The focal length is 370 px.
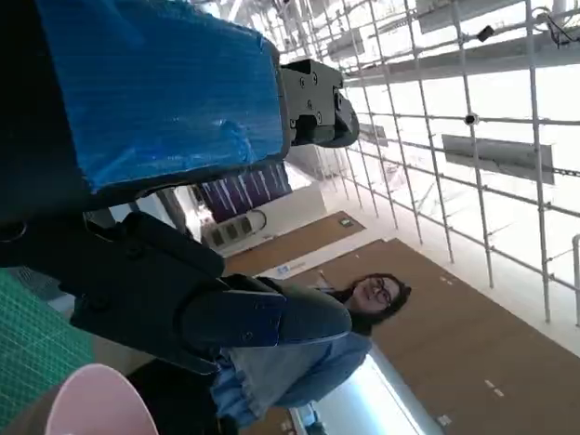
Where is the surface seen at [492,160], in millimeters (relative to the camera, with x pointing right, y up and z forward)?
(1636, 463, 2940)

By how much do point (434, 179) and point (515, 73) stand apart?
1363mm

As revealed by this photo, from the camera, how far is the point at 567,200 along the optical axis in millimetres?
2459

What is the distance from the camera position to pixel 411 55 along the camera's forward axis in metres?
3.395

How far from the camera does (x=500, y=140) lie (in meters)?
2.791

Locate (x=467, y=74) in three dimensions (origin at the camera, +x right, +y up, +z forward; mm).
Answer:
(1384, 1116, 2845)

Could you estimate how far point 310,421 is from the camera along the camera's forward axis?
2114 mm

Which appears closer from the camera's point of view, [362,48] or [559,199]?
[559,199]

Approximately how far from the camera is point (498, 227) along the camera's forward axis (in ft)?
10.162

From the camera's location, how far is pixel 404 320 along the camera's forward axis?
2.669 meters

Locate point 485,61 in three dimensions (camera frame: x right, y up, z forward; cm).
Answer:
(142.3, 113.3, 264.5)

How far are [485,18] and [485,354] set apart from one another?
2263mm

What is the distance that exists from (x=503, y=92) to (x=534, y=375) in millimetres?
1899

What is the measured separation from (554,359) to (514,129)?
157.2cm

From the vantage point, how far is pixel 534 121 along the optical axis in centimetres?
246.1

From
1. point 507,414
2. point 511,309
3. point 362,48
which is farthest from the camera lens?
point 362,48

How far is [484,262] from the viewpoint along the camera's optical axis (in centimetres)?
313.0

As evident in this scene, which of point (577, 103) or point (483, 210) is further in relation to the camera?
point (483, 210)

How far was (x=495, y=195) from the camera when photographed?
3.045 meters

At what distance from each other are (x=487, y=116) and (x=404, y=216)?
162.2 cm

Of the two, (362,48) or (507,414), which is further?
(362,48)

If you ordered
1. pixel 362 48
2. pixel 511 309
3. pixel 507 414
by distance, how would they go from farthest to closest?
pixel 362 48 > pixel 511 309 > pixel 507 414

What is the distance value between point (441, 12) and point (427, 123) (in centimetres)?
95.1
